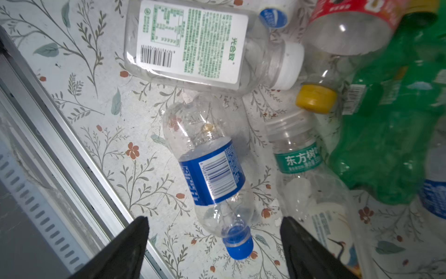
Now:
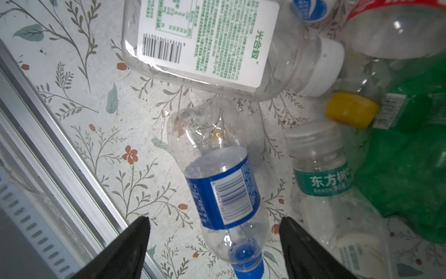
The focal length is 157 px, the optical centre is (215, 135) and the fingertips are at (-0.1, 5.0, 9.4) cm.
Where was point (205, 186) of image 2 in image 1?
[194, 166]
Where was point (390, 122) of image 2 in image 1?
[353, 108]
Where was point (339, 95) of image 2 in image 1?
[305, 86]
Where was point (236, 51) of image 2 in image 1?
[216, 55]
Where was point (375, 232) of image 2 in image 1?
[342, 201]
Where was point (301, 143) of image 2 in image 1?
[276, 129]
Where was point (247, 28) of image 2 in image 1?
[223, 37]
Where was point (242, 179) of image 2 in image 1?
[226, 160]
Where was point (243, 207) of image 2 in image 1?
[228, 184]
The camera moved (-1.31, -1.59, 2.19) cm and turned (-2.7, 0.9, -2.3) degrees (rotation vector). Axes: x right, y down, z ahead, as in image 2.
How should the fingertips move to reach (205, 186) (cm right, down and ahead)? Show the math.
Same point in image 1: (194, 166)
Lens distortion: small
Without the rotation = (194, 166) rotated by (2.7, -0.9, 2.3) degrees = (191, 158)
Parallax in y = 158 − 186 = -28 px
Pixels from centre = 158 − 135 = 23 px
Depth = (focal length × move down − pixels from centre × move ahead) / parallax = (157 × (-1.59) − 23 × 2.19) / (-28) = (-249.63 − 50.37) / (-28) = -300 / (-28) = 10.7 cm
Right of the camera ≈ -0.6 cm
Down from the camera ≈ 3.2 cm
From the fingertips = (right, down, depth) − fingertips = (-0.6, 3.2, 10.7) − (-0.1, 5.0, 9.4) = (-0.5, -1.8, 1.3) cm
Would the fingertips close on that exact spot? no
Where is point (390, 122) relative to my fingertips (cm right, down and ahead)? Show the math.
Same point in image 1: (353, 108)
Lens distortion: small
Without the rotation = (353, 108) rotated by (2.7, -0.9, 2.3) degrees = (351, 106)
Parallax in x = 351 − 390 = -39 px
Pixels from centre = 351 − 215 = 136 px
Depth = (focal length × move right − pixels from centre × move ahead) / parallax = (157 × (-1.31) − 136 × 2.19) / (-39) = (-205.67 − 297.84) / (-39) = -503.51 / (-39) = 12.9 cm
Right of the camera = (x − centre x) × depth / focal length = (390 − 215) × 12.9 / 157 = 14.4 cm
Down from the camera = (y − centre y) × depth / focal length = (122 − 135) × 12.9 / 157 = -1.1 cm
From the fingertips = (right, down, depth) − fingertips = (14.4, -1.1, 12.9) − (-0.1, 5.0, 9.4) = (14.5, -6.1, 3.5) cm
Would the fingertips close on that exact spot? no
